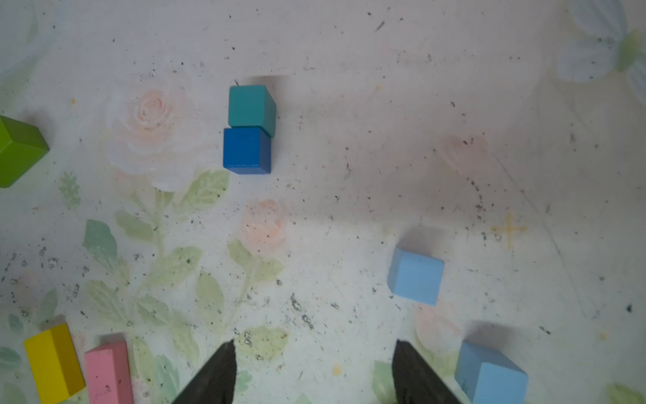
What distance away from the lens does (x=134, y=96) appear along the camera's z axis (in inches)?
9.56

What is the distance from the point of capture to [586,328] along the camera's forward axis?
0.637 feet

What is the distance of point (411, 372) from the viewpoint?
0.247 feet

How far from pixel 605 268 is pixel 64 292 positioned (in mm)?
465

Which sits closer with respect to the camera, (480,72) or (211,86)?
(480,72)

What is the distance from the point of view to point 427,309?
205 mm

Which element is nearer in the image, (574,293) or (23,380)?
(574,293)

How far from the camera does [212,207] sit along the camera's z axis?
22.7 cm

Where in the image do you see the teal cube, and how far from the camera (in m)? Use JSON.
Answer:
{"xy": [250, 105], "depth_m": 0.198}

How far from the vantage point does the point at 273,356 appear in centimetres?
21.3

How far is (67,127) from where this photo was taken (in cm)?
24.8

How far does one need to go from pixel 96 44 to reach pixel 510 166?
0.40 m

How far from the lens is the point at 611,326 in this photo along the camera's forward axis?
0.632 feet

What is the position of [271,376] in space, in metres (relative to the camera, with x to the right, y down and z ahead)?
(-0.045, 0.140, 0.212)

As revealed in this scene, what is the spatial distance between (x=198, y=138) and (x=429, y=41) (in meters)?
0.22

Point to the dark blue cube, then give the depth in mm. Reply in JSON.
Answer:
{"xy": [246, 151], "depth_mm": 197}

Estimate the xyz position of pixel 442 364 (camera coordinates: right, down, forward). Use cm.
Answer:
(9.5, 12.1, 20.1)

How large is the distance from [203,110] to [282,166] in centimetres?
9.2
